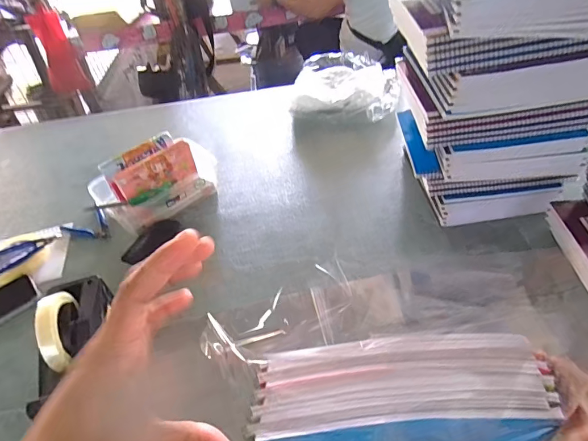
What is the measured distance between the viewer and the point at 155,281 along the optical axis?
0.204 meters

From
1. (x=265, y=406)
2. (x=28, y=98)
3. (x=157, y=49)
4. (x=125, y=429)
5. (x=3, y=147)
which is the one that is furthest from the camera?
(x=28, y=98)

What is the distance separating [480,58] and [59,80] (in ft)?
7.300

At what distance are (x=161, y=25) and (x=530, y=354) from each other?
221.3cm

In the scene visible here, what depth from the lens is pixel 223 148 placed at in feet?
3.383

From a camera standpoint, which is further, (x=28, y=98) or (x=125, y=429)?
(x=28, y=98)

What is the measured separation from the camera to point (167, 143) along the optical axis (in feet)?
2.781

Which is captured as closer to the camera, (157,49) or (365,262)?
(365,262)

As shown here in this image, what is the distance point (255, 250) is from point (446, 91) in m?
0.408

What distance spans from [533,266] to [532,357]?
411 mm

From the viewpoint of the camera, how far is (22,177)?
1.072 metres

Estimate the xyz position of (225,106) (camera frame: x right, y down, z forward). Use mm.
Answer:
(-197, -329, 1192)

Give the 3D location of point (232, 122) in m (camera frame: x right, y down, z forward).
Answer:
(-0.164, -0.264, 1.112)

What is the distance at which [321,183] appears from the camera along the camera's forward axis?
2.822 ft

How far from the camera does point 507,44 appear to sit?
0.514m

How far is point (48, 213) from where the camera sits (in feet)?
2.972

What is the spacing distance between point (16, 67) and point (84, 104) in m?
0.387

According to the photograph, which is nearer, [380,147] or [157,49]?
[380,147]

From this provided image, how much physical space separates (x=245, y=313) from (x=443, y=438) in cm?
25.8

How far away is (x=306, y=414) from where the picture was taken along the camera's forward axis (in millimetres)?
284

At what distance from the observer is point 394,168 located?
0.858 metres

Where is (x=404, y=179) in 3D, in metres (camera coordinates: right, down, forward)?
(0.226, -0.083, 0.828)

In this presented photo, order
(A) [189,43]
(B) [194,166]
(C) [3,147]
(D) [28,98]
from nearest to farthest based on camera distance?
1. (B) [194,166]
2. (C) [3,147]
3. (A) [189,43]
4. (D) [28,98]
